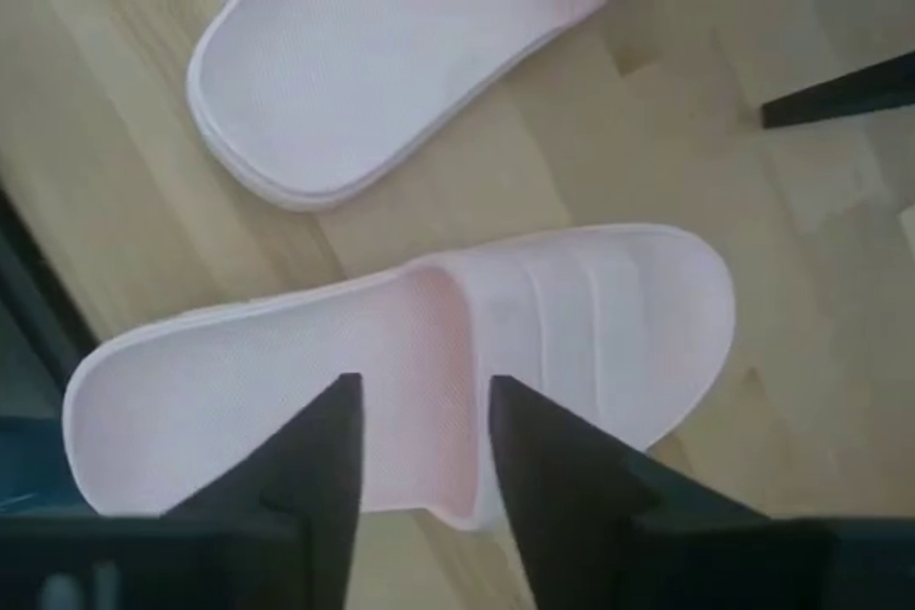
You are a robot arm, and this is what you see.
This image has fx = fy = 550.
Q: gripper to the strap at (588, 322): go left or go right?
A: right
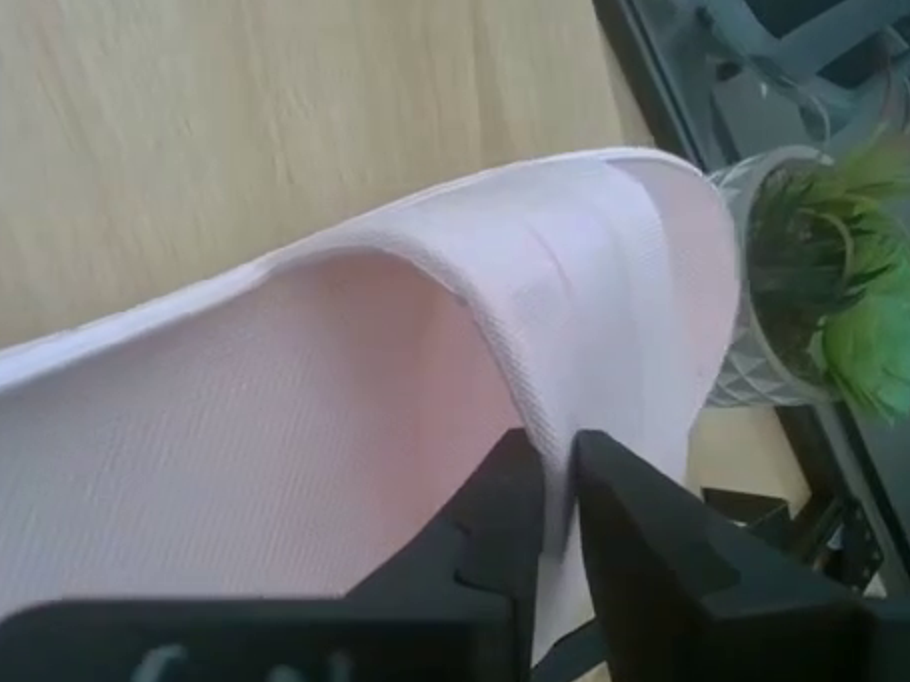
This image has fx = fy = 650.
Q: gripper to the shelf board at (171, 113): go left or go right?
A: left
